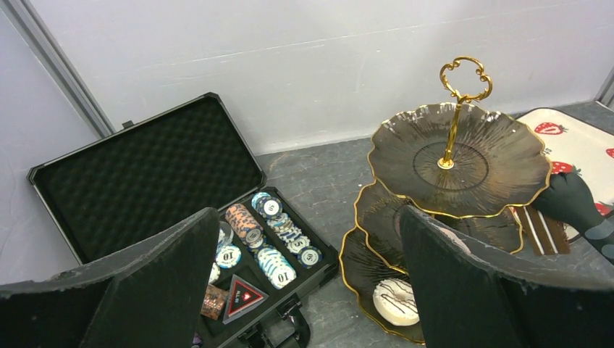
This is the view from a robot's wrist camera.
(1) Would shifting the gripper to the left, as the camera sees it, shrink its sideways misalignment with the donut?
A: yes
B: no
Solution: B
(2) From the camera's view, does putting your hand on the left side of the donut and pushing move the donut toward the white chip @ (229, 254)?
A: no
B: yes
Solution: A
